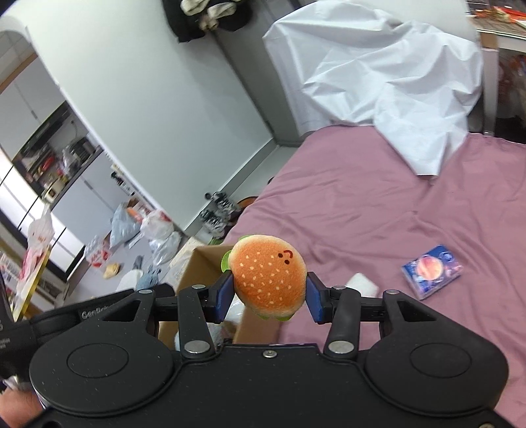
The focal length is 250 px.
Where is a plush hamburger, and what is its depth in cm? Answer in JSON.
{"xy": [269, 271], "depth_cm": 12.5}
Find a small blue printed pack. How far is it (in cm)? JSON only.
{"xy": [437, 268], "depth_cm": 25.5}
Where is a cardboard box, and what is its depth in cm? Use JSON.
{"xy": [203, 269], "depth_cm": 42.8}
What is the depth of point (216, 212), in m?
1.410
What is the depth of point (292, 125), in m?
1.521
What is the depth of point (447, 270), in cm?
24.5
